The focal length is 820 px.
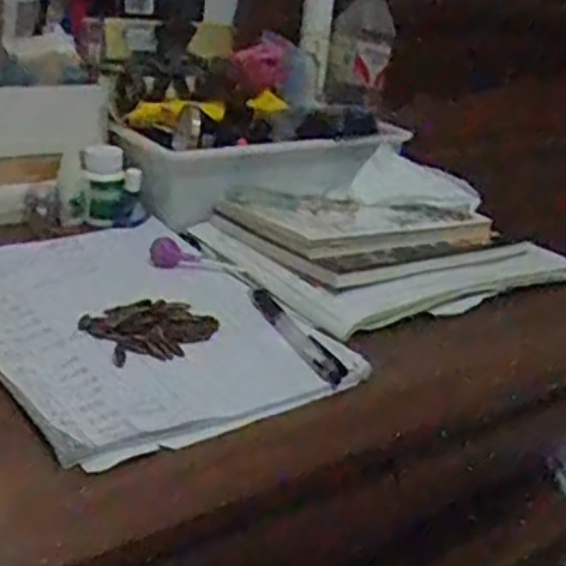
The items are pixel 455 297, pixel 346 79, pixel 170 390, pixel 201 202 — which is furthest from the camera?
pixel 346 79

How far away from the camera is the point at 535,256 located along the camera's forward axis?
74.3cm

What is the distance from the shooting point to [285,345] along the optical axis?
21.75 inches

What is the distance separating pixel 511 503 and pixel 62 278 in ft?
1.633

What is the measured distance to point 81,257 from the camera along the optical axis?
2.149ft

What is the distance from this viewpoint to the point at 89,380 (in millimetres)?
486

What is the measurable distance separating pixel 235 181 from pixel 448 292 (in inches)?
8.24

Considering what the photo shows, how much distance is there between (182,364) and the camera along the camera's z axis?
0.515 meters

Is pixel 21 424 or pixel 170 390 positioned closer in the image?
pixel 21 424

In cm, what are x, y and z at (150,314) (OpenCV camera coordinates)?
(-9.1, 2.1, 55.8)

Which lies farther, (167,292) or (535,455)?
(535,455)

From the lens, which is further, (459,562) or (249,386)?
(459,562)

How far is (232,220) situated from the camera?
70.7 cm

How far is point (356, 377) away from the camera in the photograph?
52.4cm

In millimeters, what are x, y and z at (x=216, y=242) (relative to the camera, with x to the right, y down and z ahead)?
(-56, -35, 695)

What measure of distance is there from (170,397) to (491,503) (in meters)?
0.466

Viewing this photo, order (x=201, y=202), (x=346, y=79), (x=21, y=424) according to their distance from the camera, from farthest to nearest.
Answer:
(x=346, y=79)
(x=201, y=202)
(x=21, y=424)

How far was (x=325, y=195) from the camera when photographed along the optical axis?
740mm

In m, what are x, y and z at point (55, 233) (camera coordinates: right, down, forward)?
(-0.202, -0.044, 0.724)

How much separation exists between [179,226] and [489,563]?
1.529 ft

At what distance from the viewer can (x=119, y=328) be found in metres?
0.539

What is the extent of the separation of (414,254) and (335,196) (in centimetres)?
10.9

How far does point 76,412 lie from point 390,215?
0.355m
